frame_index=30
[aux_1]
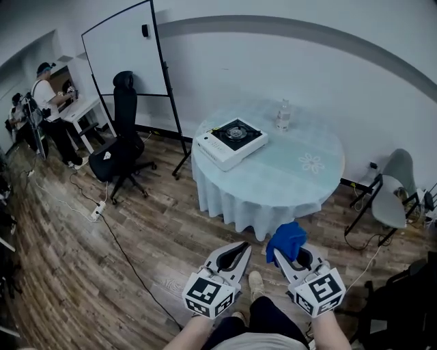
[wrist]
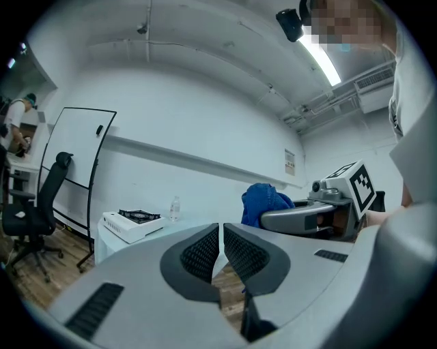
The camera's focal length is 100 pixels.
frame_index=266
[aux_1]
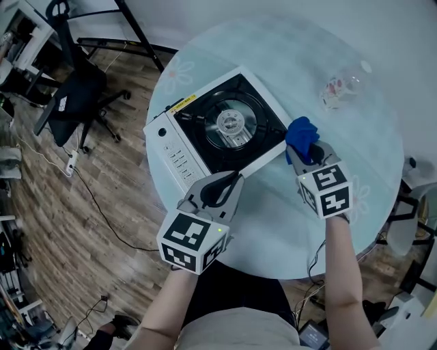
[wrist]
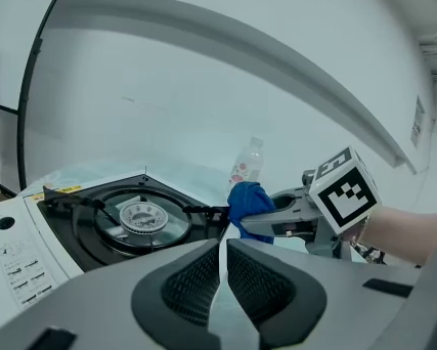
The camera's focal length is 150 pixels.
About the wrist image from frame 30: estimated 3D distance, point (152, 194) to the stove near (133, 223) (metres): 0.81
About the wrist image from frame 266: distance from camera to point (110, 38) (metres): 0.54
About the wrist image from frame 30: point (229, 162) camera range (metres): 1.40
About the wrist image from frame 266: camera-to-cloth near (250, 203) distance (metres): 0.24
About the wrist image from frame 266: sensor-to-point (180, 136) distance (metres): 0.79
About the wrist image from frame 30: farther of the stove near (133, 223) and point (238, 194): point (238, 194)
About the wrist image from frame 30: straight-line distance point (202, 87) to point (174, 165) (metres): 1.36
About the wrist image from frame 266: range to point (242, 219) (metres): 0.24
